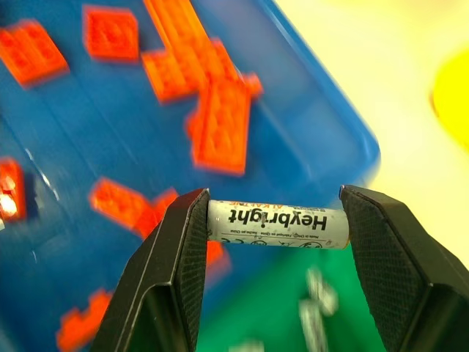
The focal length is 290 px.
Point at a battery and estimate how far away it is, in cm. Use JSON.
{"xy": [276, 226], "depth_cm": 9.4}
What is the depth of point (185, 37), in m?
0.21
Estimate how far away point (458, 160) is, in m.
0.27
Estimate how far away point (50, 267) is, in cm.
15.4
